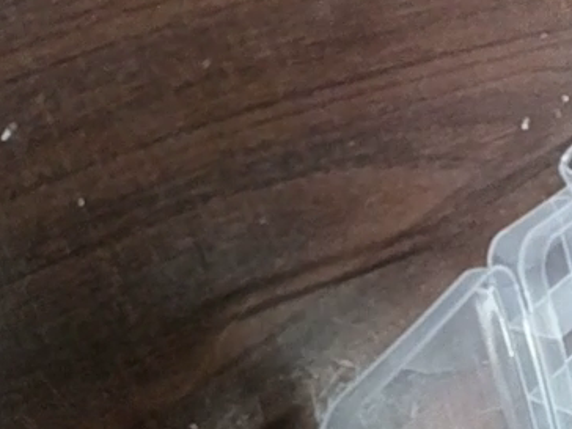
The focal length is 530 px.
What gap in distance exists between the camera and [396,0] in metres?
0.124

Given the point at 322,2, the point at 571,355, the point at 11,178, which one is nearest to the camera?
the point at 11,178

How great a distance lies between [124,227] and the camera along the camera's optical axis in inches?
3.96

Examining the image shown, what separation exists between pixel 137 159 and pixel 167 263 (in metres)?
0.021

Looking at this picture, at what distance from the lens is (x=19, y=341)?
0.304ft

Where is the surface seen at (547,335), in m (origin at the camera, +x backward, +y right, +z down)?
(-0.131, 0.072, 0.032)

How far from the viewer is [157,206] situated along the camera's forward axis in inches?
4.06

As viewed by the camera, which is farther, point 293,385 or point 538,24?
point 538,24

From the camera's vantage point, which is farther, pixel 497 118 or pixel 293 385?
pixel 497 118

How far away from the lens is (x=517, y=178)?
0.137m

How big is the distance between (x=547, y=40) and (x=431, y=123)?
57 mm

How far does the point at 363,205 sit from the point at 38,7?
0.083 meters

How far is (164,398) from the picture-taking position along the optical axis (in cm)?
10.2

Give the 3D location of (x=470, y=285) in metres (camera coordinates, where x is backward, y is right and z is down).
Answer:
(-0.130, 0.048, 0.018)

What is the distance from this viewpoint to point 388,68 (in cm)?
12.3

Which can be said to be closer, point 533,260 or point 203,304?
point 203,304

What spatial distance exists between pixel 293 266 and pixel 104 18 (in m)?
0.066

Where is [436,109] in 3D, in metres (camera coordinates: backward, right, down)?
(-0.127, 0.037, -0.027)

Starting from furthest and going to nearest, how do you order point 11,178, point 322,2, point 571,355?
point 571,355 > point 322,2 > point 11,178

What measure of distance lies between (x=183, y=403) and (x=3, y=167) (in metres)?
0.060

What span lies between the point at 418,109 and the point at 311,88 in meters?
0.028

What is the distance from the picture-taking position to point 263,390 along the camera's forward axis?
110mm

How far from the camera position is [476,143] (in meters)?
0.132
